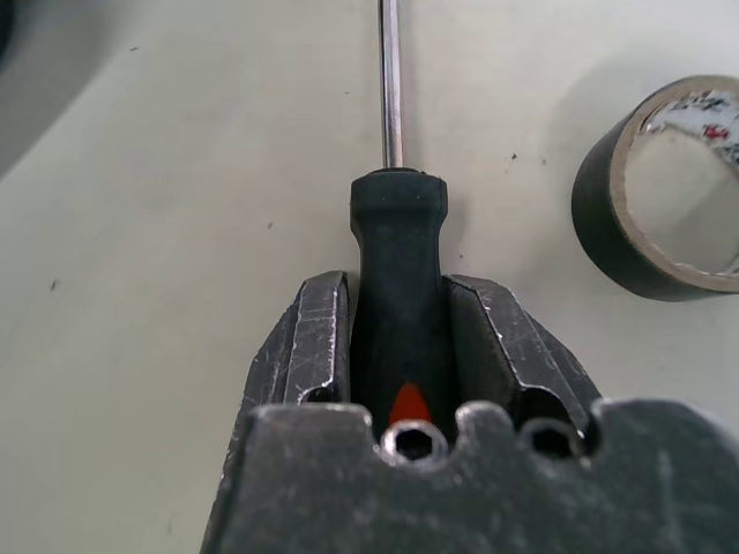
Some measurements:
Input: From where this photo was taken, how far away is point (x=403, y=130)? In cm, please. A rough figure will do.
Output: 11 cm
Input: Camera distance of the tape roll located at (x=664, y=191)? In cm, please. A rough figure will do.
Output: 11 cm
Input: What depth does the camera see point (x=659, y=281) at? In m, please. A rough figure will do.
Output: 0.09 m
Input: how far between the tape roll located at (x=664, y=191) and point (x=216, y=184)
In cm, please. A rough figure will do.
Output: 11 cm
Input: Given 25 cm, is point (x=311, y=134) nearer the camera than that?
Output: yes
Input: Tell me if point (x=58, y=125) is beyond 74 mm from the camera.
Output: yes
